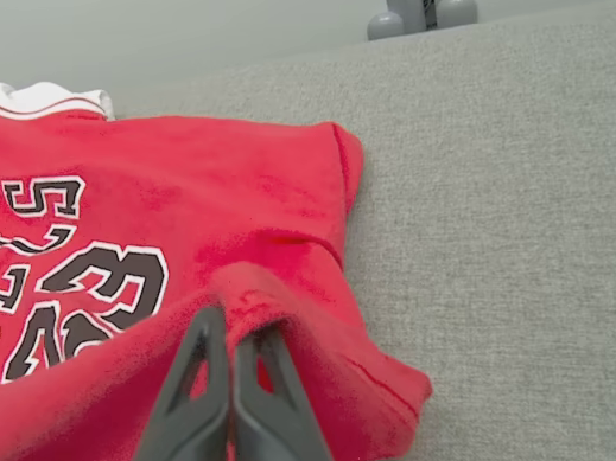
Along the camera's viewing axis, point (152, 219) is 243 mm out.
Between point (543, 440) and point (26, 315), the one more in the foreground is point (543, 440).
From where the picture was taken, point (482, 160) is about 264 mm away.
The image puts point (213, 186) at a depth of 240 mm.
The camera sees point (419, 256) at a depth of 234 mm.
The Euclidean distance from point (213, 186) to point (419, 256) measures 86 mm.
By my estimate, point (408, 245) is 240 mm from the camera.
